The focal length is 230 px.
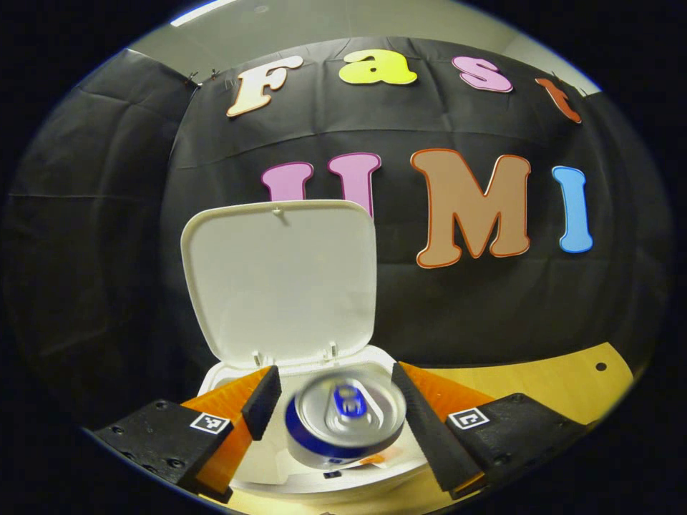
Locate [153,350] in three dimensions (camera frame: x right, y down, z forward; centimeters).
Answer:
(-59.7, 33.5, 46.5)

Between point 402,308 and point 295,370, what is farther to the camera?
point 402,308

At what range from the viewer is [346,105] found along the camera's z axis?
1.575 ft

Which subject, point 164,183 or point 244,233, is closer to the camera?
point 244,233

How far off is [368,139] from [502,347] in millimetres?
762

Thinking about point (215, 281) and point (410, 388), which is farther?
point (215, 281)

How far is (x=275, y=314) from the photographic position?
0.225 m

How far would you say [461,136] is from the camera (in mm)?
428

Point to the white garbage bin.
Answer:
(220, 375)

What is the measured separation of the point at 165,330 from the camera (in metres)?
0.553

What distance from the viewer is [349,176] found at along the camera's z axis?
507 mm

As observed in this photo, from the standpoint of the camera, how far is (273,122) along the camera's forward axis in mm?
523

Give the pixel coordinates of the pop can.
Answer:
(343,422)

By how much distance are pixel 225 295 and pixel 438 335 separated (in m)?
0.553

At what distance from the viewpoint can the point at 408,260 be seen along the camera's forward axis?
0.520 metres

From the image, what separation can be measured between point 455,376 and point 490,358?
0.180m

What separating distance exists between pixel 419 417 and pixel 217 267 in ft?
0.691

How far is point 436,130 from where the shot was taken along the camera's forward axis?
17.42 inches

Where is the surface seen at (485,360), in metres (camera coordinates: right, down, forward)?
(0.445, 0.358, 0.533)
